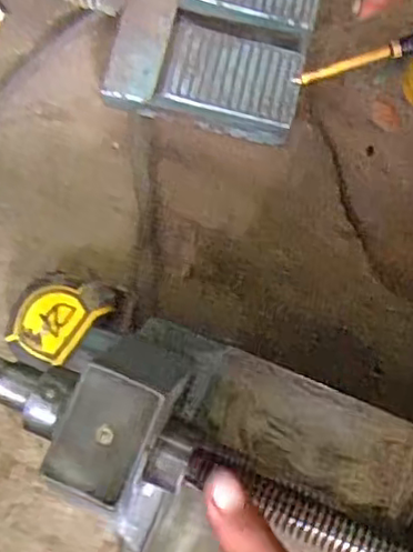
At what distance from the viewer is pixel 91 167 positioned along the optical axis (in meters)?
0.591

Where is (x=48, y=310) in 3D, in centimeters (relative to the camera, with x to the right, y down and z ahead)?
(-11.4, 2.4, 53.5)

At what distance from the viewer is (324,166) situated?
564 mm

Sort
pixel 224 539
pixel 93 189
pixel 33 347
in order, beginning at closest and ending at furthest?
pixel 224 539
pixel 33 347
pixel 93 189

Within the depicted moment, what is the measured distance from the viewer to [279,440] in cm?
40.9

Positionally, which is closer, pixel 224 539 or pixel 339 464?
pixel 224 539

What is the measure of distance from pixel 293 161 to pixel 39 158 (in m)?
0.214

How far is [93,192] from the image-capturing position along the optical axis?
1.926ft

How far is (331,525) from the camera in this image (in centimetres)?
37.0

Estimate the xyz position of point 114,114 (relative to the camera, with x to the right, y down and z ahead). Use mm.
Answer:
(-77, -136, 592)

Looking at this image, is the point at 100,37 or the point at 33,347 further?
the point at 100,37

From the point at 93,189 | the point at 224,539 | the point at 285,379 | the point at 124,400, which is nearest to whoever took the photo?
the point at 224,539

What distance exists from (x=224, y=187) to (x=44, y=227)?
149 mm

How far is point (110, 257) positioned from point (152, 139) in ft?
0.335

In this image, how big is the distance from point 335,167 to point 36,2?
0.314 metres

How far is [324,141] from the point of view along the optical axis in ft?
1.868

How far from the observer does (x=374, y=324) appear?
541mm

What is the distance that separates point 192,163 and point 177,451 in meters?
0.263

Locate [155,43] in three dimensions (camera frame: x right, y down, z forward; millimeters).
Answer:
(-40, -182, 543)

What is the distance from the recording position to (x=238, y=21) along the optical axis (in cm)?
58.0

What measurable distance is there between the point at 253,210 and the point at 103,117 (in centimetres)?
15.3

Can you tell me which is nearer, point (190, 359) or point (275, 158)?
point (190, 359)

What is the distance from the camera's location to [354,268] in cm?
54.6
